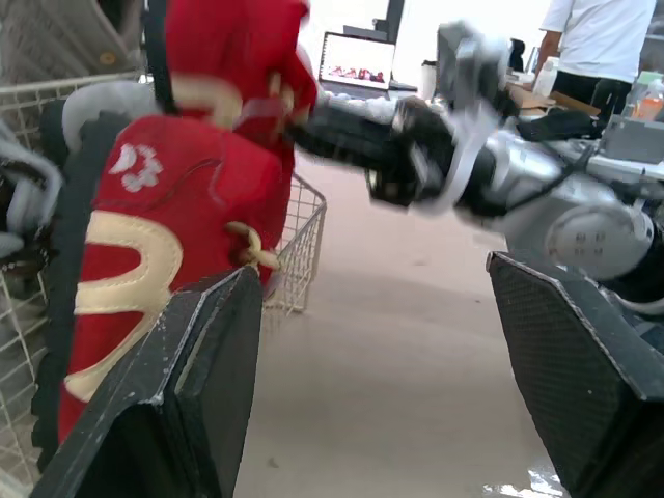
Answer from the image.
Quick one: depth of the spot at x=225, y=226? 15.3 cm
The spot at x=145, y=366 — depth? 6.0 cm
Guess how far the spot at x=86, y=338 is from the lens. 13.6 cm
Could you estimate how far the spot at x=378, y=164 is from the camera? 25.1 cm
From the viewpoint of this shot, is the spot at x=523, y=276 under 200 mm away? yes
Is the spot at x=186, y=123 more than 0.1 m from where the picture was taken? yes
